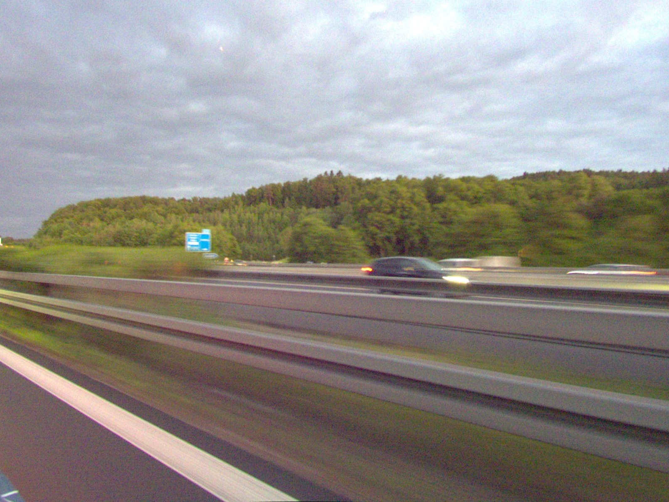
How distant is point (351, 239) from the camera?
72026 mm

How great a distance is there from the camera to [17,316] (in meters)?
9.67

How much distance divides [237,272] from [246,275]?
24 centimetres

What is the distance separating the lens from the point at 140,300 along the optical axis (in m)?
8.33

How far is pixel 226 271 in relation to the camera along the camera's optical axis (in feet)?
28.2

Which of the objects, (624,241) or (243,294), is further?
(624,241)

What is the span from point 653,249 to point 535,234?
12772mm

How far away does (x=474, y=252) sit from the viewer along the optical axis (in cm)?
5567

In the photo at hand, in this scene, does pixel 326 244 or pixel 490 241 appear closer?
pixel 490 241

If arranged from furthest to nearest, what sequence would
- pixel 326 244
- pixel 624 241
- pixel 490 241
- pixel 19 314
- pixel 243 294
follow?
pixel 326 244, pixel 490 241, pixel 624 241, pixel 19 314, pixel 243 294

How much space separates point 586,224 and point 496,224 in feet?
31.5

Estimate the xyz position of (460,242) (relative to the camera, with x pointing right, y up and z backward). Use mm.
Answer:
(17026, 1214, -57897)

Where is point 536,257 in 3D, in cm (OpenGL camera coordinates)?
(2346, -68, -5046)

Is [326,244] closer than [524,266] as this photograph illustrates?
No

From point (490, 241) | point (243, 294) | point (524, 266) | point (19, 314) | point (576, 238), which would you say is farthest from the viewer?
point (490, 241)

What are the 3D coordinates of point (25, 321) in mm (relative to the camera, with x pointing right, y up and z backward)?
(-7319, -1622, -9416)

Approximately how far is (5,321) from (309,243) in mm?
66719

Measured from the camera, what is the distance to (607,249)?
45936 millimetres

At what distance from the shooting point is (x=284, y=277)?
293 inches

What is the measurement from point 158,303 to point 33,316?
424cm

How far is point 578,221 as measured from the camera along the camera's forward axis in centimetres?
4821

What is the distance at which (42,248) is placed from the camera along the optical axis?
35.4 ft

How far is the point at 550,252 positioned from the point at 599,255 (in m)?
4.88
